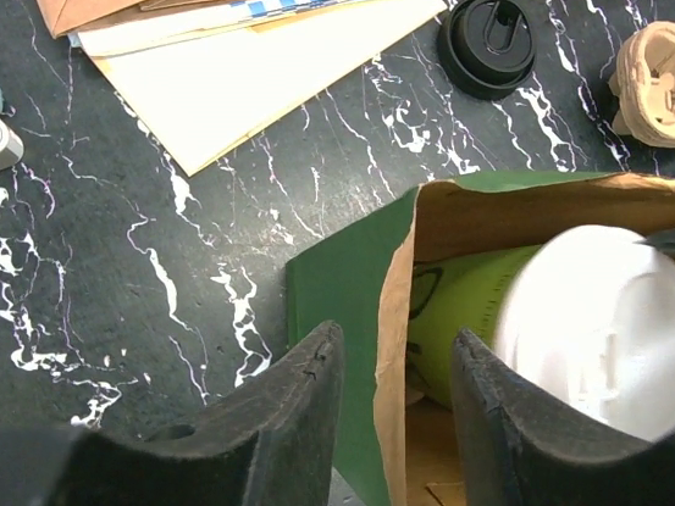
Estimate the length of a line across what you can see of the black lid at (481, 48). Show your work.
Real size ≈ 8.5 cm
Edges: (438, 48), (535, 48)
Size in pixels = 535 − 438 = 97 px
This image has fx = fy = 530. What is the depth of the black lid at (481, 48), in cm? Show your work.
Depth = focal length × real size / size in pixels = 530 × 8.5 / 97 = 46.4 cm
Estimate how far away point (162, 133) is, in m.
0.380
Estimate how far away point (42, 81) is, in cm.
36.1
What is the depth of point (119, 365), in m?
0.360
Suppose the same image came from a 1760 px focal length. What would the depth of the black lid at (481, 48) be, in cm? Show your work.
Depth = focal length × real size / size in pixels = 1760 × 8.5 / 97 = 154.2 cm
